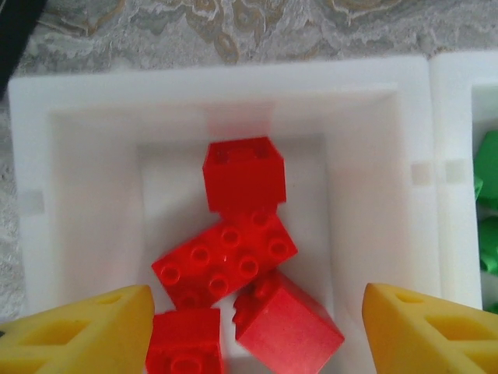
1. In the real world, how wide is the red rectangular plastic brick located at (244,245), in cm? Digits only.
3.1
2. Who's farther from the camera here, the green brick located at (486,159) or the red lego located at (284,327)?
green brick
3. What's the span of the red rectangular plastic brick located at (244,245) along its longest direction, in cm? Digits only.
6.1
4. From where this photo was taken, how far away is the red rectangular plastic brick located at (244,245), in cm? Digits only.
14.3
